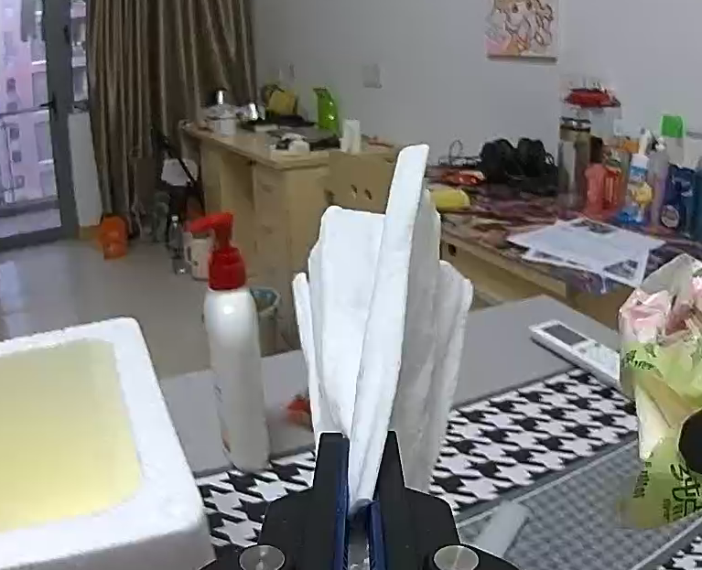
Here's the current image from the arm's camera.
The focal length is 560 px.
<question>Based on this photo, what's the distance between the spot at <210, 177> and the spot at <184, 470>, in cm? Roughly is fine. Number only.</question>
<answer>263</answer>
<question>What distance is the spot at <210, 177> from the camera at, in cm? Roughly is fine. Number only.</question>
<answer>266</answer>
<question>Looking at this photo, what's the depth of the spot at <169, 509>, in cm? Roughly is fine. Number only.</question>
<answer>16</answer>
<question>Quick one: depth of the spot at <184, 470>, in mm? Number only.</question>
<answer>179</answer>
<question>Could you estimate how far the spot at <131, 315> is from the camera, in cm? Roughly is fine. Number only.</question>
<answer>231</answer>
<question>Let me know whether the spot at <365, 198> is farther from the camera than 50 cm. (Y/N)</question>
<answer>Y</answer>
